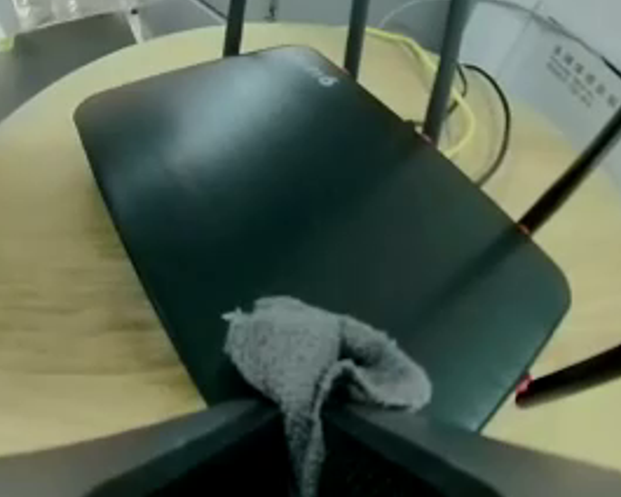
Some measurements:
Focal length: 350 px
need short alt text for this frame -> A gripper holds a grey cloth over a black router on a round wooden table.
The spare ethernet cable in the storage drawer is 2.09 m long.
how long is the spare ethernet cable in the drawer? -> The spare ethernet cable is 2.09 m long.
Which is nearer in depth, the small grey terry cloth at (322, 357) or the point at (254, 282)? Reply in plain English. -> The small grey terry cloth at (322, 357) is closer to the camera.
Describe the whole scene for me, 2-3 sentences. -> A flat black router with several antennas sits on a round, light wood table. Dark gripper fingers at the bottom of the view hold a grey cloth against the router's top. A yellow cable and a black cable run behind it.
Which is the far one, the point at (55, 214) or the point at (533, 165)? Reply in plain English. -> The point at (533, 165) is farther.
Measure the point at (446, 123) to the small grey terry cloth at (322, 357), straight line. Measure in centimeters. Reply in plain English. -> It comes to 25.9cm.
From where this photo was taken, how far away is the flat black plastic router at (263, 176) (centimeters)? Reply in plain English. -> It's about 16.6cm away.
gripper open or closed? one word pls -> Closed
